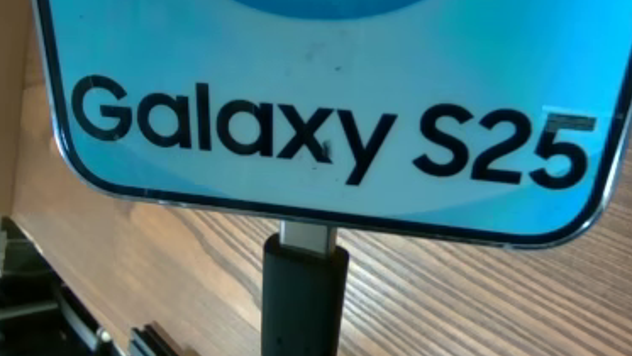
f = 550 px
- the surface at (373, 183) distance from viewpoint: 6.9 cm
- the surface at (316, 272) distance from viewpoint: 8.0 cm
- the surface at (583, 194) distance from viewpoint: 6.5 cm
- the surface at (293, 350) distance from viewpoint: 8.6 cm
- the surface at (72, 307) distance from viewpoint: 220.2 cm
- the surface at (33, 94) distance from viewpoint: 69.3 cm
